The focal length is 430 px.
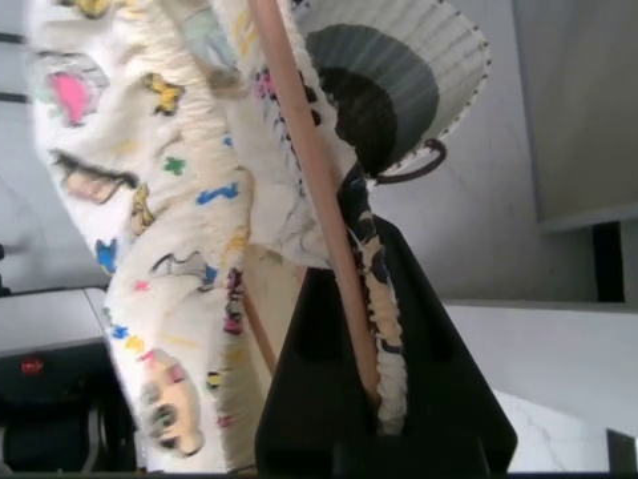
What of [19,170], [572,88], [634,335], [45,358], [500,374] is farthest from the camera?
[572,88]

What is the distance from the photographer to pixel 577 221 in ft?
4.045

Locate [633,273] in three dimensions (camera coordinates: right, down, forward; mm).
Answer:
(900, 97, 1224)

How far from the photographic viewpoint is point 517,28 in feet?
4.562

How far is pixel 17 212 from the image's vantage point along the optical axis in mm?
993

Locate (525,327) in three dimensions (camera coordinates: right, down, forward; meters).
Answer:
(0.272, 0.117, 0.567)

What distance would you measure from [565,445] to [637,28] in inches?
46.01

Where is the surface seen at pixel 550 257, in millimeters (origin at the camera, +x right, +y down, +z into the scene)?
(729, 57, 1351)

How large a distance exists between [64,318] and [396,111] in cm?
85.5

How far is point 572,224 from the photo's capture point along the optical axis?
1246 mm

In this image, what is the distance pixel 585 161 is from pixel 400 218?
540mm

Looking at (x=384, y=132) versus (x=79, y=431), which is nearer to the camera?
(x=79, y=431)

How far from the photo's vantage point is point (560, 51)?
126.5cm

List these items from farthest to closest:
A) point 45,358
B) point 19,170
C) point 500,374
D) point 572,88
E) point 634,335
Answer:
point 572,88, point 19,170, point 45,358, point 500,374, point 634,335

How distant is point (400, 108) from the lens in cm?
106.8

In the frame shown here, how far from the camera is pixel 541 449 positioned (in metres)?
1.267

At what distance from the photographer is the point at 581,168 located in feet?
3.972

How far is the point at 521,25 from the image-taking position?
1380mm

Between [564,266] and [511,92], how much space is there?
0.576 m

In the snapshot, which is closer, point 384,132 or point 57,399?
point 57,399

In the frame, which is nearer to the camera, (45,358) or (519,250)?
(45,358)

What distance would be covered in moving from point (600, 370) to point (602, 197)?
89.1cm

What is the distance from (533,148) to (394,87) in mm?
581
